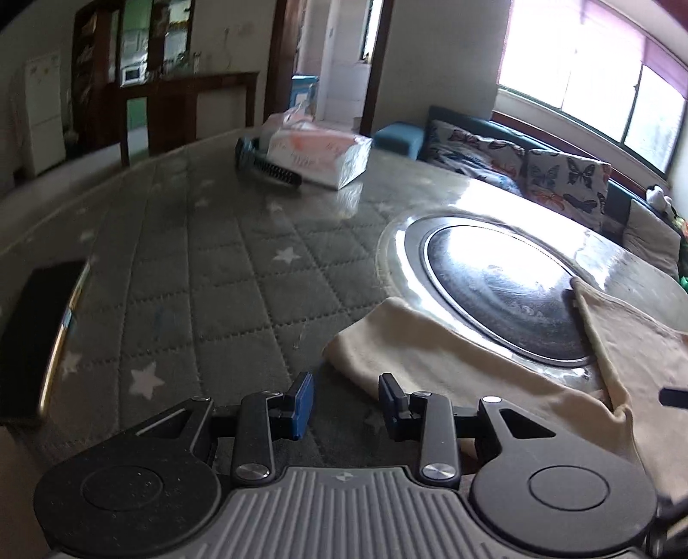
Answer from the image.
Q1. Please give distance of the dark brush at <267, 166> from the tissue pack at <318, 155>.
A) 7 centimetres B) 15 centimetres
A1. A

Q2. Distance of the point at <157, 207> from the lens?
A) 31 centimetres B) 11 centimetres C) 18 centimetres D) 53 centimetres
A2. A

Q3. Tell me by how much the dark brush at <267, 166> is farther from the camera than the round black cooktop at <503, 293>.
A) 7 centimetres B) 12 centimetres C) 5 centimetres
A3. B

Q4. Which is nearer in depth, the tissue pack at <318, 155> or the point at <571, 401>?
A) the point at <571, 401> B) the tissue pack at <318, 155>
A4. A

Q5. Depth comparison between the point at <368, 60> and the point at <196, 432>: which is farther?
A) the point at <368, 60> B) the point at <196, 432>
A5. A

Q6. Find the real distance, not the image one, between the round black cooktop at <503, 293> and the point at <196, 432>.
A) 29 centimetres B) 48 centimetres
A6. A

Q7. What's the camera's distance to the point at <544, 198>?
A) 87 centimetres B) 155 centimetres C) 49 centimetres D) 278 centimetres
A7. B

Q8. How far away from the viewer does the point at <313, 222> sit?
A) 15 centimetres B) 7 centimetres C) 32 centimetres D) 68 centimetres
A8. C

